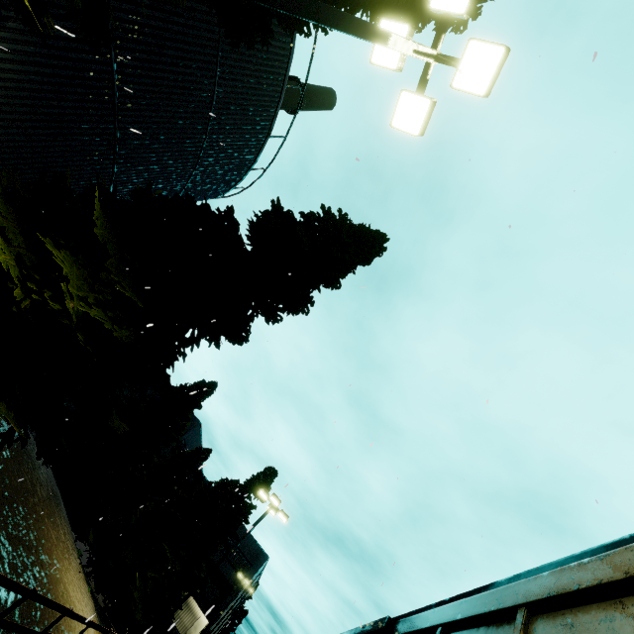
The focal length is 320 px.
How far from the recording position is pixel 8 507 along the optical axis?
10711 mm

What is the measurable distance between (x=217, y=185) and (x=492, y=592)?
650 inches

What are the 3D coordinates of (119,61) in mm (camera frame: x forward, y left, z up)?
(8180, 5100, 6582)

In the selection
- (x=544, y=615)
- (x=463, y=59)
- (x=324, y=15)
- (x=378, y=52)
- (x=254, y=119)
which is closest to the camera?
(x=544, y=615)

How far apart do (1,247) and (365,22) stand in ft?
23.5

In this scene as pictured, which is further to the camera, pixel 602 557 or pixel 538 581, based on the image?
pixel 538 581

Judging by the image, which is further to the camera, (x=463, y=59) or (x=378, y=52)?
(x=378, y=52)

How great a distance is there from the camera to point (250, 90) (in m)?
11.3

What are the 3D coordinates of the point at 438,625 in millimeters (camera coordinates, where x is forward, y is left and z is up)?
(3252, -1245, -3166)

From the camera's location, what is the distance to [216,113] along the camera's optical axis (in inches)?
437

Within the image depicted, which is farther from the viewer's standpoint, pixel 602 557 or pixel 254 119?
pixel 254 119

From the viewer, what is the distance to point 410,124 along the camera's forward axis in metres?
6.29

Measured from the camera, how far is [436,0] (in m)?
5.29

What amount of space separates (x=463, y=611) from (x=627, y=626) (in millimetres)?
1788

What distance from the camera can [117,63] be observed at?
818cm

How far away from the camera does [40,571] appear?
11148mm

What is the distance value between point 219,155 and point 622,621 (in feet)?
49.1

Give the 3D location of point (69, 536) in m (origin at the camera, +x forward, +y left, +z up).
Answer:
(19.19, 14.96, -13.28)

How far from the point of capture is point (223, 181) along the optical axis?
49.3 feet

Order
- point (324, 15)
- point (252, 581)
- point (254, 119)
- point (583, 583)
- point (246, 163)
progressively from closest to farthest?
point (583, 583)
point (324, 15)
point (254, 119)
point (246, 163)
point (252, 581)

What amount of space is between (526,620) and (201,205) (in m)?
9.51

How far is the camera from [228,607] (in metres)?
44.1

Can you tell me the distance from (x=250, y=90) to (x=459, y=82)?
8.54 meters
